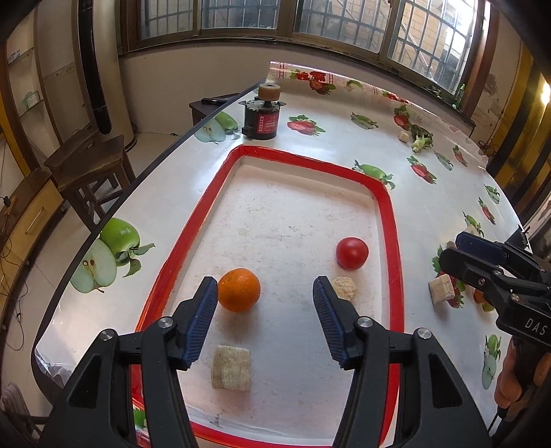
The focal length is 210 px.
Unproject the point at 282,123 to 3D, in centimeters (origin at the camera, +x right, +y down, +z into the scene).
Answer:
(3.5, -20.0, 37.9)

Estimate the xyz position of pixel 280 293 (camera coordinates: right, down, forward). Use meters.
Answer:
(0.014, 0.059, 0.181)

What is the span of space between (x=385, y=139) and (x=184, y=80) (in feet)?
4.89

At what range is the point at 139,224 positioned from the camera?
0.655 feet

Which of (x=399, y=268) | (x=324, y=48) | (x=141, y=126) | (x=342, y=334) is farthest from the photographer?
(x=141, y=126)

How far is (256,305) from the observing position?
0.564 ft

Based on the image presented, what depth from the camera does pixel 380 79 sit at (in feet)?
2.94

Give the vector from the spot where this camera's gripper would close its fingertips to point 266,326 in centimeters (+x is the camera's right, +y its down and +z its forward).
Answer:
(0.2, 4.8, 3.1)

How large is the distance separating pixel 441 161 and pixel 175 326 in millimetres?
644

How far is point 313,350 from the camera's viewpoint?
15.1 centimetres

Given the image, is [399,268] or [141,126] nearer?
[399,268]

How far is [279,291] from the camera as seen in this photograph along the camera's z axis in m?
0.18

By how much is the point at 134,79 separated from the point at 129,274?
6.335ft

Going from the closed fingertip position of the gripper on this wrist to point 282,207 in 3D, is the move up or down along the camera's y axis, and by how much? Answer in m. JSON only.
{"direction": "up", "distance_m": 0.056}

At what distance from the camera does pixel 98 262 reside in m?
0.16

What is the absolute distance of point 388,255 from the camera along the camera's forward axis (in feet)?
0.66

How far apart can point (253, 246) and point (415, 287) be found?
19.2cm

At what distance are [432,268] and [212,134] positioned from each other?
0.38 metres

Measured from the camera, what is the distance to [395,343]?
0.210 feet

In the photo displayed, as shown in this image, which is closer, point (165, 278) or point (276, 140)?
point (165, 278)

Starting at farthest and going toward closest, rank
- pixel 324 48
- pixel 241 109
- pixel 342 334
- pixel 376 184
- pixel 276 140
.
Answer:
pixel 324 48
pixel 241 109
pixel 276 140
pixel 376 184
pixel 342 334

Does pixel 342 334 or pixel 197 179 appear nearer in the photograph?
pixel 342 334

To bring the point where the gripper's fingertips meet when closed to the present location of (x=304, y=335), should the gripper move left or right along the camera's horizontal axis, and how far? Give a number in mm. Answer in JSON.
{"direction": "right", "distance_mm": 34}

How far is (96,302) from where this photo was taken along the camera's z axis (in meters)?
0.14

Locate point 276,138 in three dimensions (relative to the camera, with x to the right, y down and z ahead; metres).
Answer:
(0.020, -0.150, 0.341)

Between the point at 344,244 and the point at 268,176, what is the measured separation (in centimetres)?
13.4

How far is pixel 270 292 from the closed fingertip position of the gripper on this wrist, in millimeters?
56
